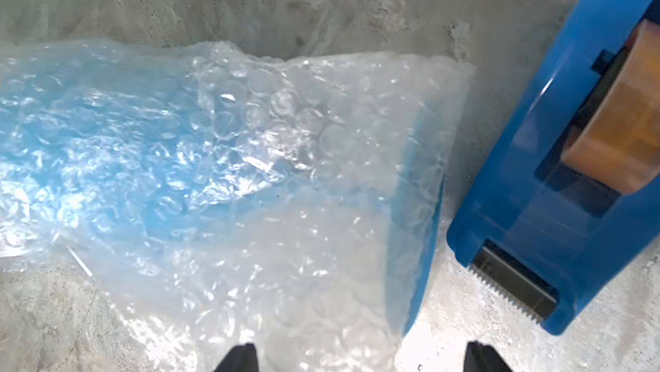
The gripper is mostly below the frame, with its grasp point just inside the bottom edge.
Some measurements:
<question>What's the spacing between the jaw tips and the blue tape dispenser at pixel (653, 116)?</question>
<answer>9.3 centimetres.</answer>
